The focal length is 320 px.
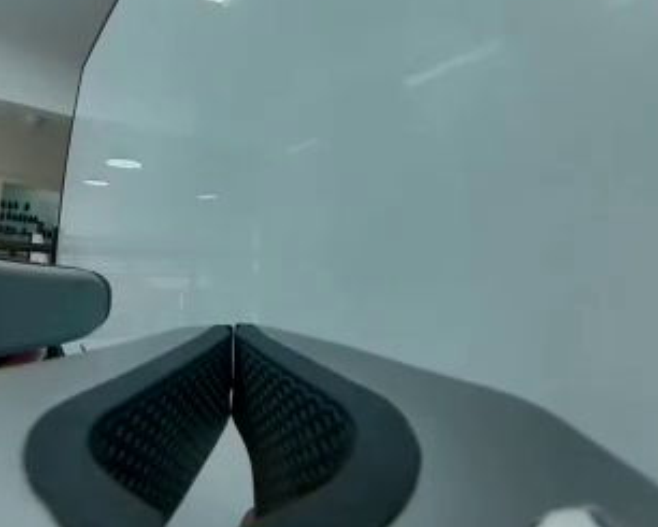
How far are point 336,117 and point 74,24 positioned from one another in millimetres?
3002

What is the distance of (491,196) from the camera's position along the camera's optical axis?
112 mm

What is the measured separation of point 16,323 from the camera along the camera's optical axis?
0.251 feet

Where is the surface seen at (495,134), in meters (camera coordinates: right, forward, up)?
(0.060, 0.107, 0.041)

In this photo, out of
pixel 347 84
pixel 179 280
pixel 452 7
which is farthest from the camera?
pixel 179 280

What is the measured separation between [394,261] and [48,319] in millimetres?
132

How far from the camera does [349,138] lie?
0.482ft

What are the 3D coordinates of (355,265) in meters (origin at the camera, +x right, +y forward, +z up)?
(0.012, 0.152, -0.001)

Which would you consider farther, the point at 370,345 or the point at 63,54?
the point at 63,54

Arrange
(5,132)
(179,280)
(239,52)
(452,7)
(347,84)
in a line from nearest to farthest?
(452,7) < (347,84) < (239,52) < (179,280) < (5,132)

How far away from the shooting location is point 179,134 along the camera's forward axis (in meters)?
0.261

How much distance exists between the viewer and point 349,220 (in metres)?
0.152

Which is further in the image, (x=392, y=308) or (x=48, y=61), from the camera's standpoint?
(x=48, y=61)

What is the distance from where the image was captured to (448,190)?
122 millimetres

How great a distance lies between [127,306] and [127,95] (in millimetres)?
312

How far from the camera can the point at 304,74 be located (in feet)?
0.525

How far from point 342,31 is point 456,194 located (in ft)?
0.327

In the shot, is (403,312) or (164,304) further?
(164,304)

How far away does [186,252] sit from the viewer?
0.256 meters

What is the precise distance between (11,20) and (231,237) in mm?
3091

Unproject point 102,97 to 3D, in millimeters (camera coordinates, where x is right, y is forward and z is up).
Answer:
(-450, 487, 319)

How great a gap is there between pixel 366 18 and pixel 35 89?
2986 mm

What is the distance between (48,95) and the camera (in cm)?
171.5
